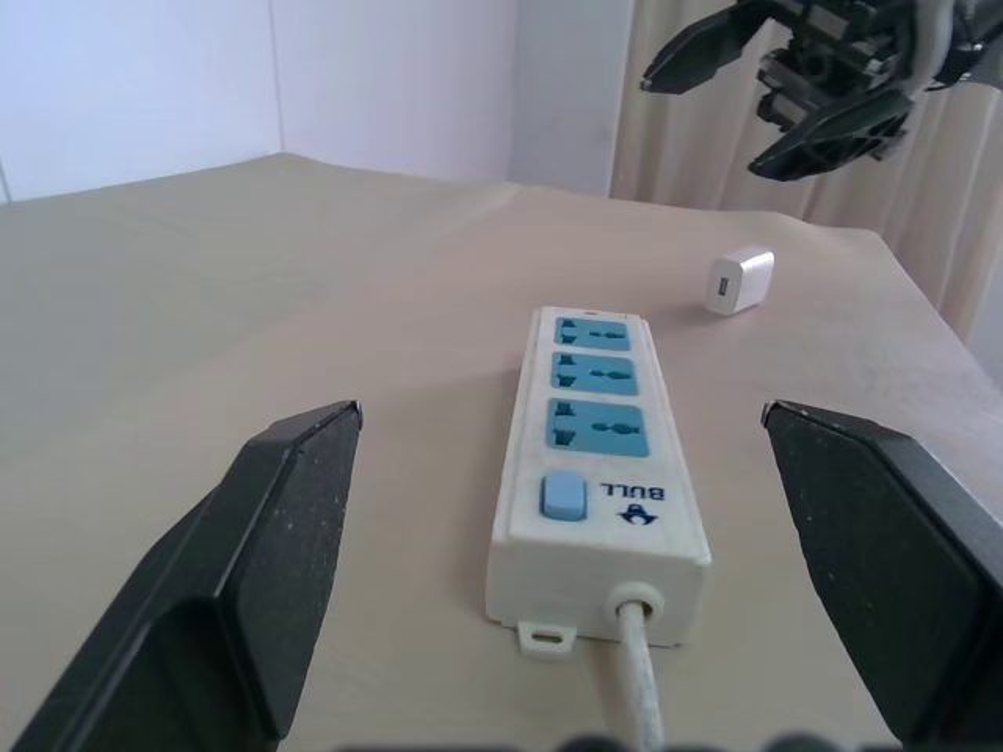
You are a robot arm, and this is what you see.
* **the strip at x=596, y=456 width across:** 5.5 centimetres
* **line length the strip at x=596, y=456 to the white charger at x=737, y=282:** 25.3 centimetres
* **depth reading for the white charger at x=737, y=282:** 39.4 centimetres
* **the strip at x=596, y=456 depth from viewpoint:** 18.9 centimetres
